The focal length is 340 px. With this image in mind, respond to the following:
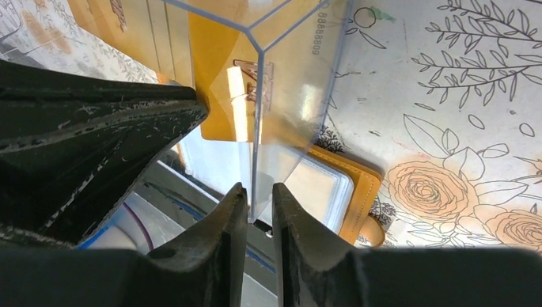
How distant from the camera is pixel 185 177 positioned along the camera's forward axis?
32.7cm

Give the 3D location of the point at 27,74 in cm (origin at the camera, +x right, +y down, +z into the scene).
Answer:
(-8.1, -2.6, 11.0)

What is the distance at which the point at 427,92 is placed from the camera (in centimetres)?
13.3

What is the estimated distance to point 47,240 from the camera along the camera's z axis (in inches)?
4.76

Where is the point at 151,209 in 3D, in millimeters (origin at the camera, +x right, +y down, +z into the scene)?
(-162, 75, 458)

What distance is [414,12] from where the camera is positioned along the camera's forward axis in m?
0.117

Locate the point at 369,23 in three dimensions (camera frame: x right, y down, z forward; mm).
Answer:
(37, -49, 128)

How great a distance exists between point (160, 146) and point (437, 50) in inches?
4.58

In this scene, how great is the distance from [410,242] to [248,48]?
14.4cm

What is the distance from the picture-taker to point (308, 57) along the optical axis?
131 mm

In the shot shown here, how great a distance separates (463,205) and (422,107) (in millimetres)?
54

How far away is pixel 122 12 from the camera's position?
18.6 centimetres

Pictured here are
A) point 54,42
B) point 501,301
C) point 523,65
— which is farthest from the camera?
point 54,42

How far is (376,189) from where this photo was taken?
0.579ft

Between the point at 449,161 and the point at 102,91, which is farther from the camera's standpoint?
the point at 449,161

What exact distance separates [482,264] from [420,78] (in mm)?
111

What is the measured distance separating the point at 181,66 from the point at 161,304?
0.166 m

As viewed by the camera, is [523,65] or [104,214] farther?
[104,214]

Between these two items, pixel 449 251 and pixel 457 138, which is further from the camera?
pixel 457 138

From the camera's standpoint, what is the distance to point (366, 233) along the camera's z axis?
209 millimetres

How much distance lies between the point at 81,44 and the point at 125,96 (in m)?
0.194

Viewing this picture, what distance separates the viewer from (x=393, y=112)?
14.8 cm

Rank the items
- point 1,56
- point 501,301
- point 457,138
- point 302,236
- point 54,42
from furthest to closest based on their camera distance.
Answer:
point 1,56, point 54,42, point 457,138, point 302,236, point 501,301
